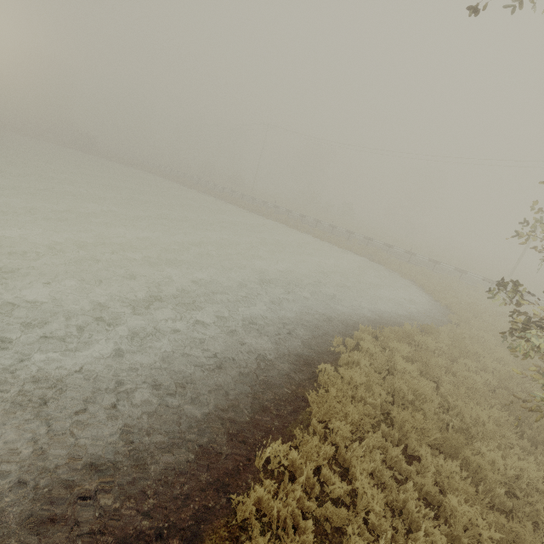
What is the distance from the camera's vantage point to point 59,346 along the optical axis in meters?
5.89

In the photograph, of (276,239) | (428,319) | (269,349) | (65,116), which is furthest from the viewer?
(65,116)

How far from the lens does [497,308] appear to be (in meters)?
16.0

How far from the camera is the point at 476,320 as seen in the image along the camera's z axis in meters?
13.1

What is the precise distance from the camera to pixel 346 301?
12.4m

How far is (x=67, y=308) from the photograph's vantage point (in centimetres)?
725

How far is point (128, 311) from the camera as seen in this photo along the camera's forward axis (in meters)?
7.72

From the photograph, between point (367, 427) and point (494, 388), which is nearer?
point (367, 427)

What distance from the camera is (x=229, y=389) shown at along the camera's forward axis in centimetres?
578

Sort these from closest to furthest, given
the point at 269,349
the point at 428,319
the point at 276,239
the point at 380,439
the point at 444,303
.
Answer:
the point at 380,439
the point at 269,349
the point at 428,319
the point at 444,303
the point at 276,239

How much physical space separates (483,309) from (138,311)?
57.2ft

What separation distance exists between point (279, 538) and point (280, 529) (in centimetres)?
10

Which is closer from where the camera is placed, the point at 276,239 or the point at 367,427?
the point at 367,427

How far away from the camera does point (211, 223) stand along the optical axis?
2189 cm

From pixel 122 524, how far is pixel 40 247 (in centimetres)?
1088

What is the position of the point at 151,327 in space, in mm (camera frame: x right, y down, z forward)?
(-3202, 1482, 7242)

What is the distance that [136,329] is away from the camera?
702 cm

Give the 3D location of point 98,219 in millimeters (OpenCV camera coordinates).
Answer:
(-10050, -3022, 15727)

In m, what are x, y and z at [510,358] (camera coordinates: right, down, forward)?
(8.24, 2.98, 9.40)

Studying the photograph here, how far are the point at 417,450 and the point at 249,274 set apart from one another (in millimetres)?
9164
